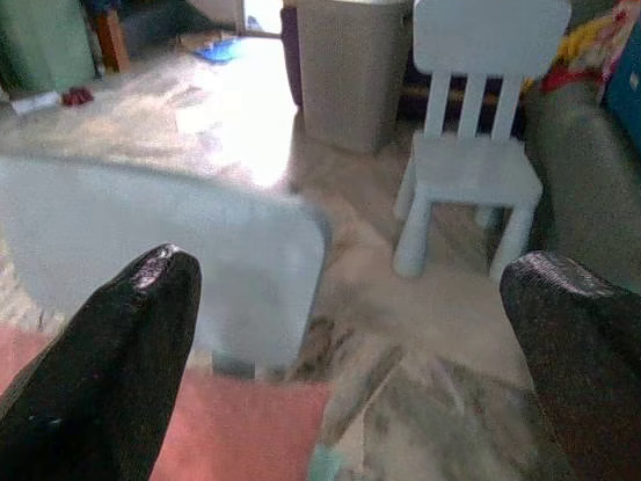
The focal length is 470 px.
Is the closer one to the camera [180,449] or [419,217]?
[180,449]

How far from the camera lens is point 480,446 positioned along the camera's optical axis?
2.954 ft

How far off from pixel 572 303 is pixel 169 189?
401mm

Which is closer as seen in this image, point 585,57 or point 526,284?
point 526,284

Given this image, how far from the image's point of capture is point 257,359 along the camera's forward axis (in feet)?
1.61

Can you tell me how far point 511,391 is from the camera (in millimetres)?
990

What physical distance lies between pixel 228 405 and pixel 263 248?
0.15 meters

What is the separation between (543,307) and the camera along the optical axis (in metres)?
0.09

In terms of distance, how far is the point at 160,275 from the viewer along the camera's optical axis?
0.278 ft

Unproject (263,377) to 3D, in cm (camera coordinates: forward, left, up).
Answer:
(49.0, 5.8, -14.0)

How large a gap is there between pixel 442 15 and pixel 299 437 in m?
1.03

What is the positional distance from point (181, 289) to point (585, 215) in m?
0.95

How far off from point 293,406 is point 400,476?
0.51 metres

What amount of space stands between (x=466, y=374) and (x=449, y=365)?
40 mm

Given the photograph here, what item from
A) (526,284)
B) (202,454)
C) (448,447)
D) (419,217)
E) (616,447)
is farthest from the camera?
(419,217)

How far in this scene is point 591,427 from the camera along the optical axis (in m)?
0.07

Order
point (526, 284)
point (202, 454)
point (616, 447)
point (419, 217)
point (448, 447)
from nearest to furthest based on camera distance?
point (616, 447) → point (526, 284) → point (202, 454) → point (448, 447) → point (419, 217)

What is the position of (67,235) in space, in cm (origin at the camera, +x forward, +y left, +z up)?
(48.6, 25.9, 0.5)

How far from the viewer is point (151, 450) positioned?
0.251 ft

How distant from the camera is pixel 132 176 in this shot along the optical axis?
0.44 metres

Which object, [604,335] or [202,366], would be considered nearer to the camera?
[604,335]

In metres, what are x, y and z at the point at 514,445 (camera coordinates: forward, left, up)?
(0.902, -0.365, -0.387)

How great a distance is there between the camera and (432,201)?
111.9 cm
